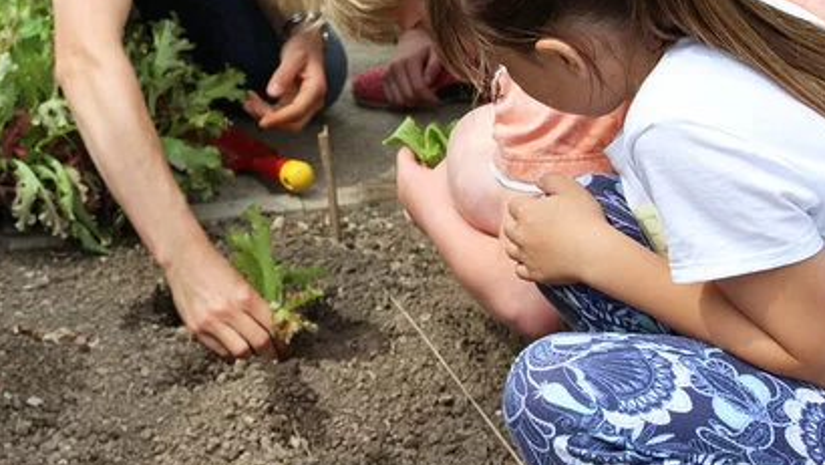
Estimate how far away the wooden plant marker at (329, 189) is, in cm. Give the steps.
Edge pixels: (322, 125), (337, 241)
True size parallel to the image plane ~ 24.8 cm
Size in the image = sqrt((337 - 322)**2 + (241 - 125)**2) = 117 px
Focal length ~ 1550 px
Depth = focal length * true size / size in the image = 1550 * 24.8 / 117 = 328.5 cm
